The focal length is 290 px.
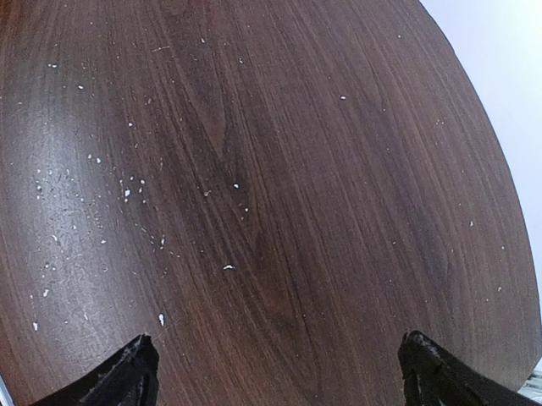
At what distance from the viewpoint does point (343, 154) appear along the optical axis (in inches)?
10.68

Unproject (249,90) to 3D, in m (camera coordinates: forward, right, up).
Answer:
(0.259, -0.025, 0.106)

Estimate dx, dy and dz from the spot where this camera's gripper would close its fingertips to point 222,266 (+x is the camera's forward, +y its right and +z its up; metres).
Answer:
(0.128, -0.043, 0.003)

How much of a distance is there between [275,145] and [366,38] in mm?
214

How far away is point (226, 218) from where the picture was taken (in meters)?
0.23

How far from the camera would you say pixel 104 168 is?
210 millimetres

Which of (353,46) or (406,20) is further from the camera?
(406,20)

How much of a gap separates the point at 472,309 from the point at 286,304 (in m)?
0.25

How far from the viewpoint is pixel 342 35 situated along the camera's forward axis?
1.021 feet

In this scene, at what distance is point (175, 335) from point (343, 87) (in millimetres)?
290

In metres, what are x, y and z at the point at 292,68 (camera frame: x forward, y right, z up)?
(0.279, 0.018, 0.139)

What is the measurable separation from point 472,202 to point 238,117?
0.31 metres

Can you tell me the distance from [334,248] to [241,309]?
96 millimetres

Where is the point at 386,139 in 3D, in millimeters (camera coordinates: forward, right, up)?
(291, 121, 67)

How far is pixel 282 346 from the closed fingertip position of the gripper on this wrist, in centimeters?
14.3

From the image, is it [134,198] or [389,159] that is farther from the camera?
[389,159]

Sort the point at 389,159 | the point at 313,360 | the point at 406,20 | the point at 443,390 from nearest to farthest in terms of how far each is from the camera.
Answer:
the point at 443,390
the point at 313,360
the point at 389,159
the point at 406,20

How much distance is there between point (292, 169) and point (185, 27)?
0.632ft

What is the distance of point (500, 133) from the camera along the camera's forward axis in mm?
359

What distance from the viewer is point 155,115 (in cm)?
23.1

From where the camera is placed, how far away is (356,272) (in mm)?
249

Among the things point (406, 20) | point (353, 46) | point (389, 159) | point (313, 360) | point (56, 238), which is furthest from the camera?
point (406, 20)

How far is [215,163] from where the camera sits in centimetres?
23.7

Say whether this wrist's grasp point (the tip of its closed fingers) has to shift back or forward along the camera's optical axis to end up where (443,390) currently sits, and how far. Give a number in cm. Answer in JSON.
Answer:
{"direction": "back", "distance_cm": 3.1}

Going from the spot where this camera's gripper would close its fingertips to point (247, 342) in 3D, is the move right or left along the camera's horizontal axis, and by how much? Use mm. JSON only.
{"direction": "left", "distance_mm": 24}

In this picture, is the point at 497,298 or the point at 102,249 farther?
the point at 497,298

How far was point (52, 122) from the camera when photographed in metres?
0.20
